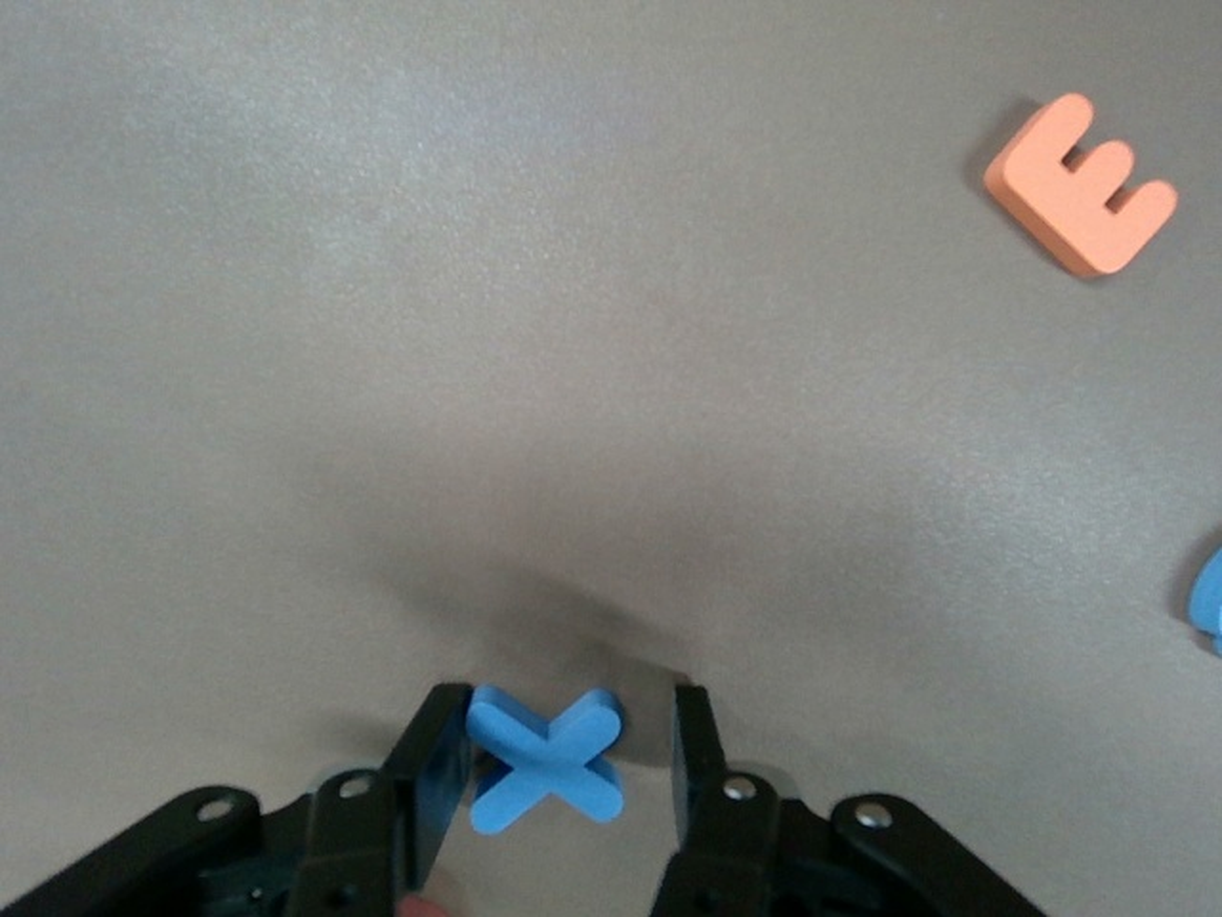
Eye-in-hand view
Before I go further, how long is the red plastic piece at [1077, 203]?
3.2 cm
